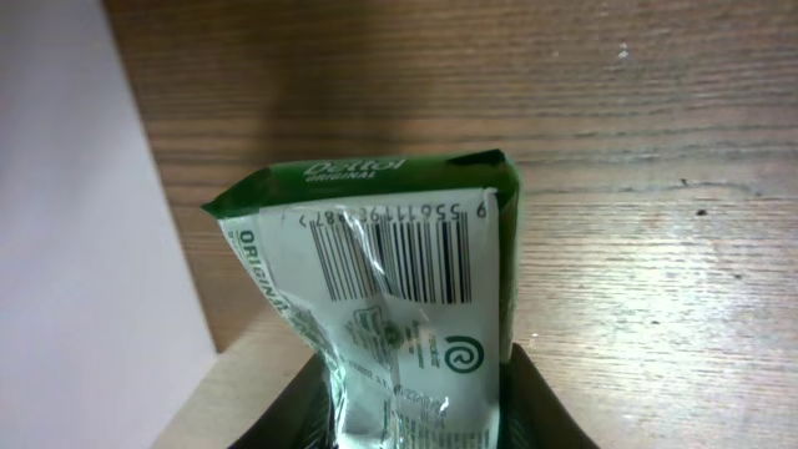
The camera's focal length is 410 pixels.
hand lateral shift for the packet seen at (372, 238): 0.003m left
